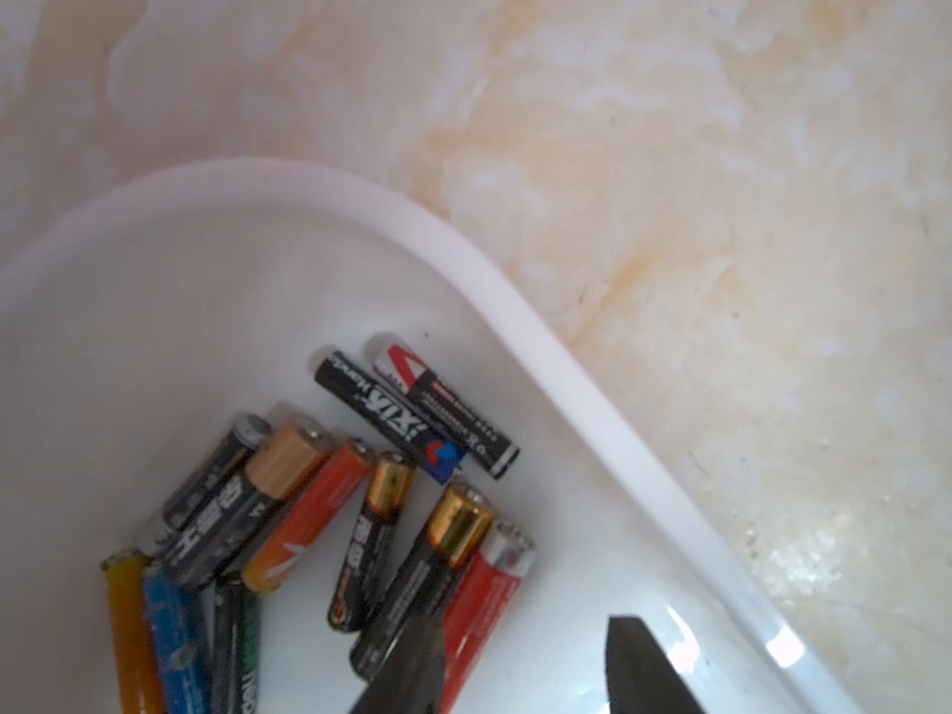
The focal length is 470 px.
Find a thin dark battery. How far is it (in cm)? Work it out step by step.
Pixel: (340, 374)
Opposite edges: (321, 359), (455, 468)
Span in the image = sqrt((455 - 321)**2 + (468 - 359)**2) = 173 px
Physical span ~ 4.2 cm
Distance = focal length * physical span / span in the image = 470 * 4.2 / 173 = 11.4 cm
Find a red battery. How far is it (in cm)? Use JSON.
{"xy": [493, 578], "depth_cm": 11.5}
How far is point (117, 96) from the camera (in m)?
0.13
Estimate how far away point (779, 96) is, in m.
0.12
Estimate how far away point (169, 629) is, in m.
0.12
